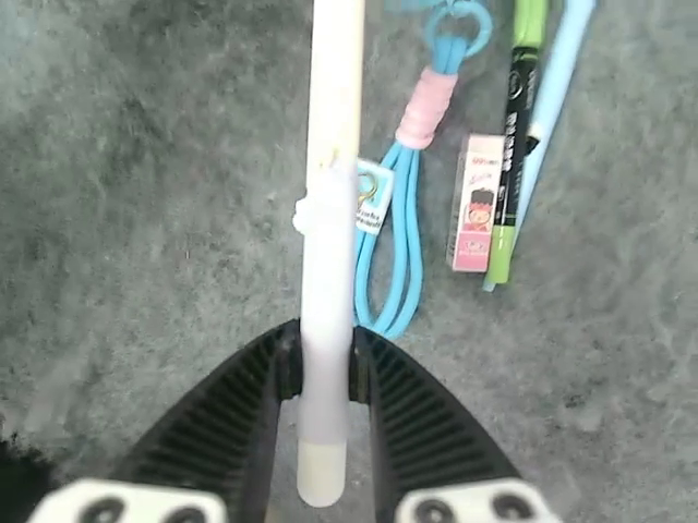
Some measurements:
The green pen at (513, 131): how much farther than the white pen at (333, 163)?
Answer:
3.5 in
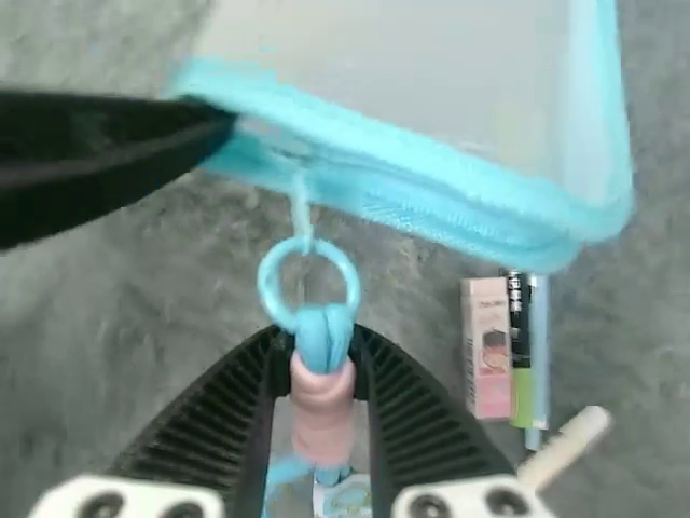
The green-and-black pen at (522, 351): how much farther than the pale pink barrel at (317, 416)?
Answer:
3.1 in
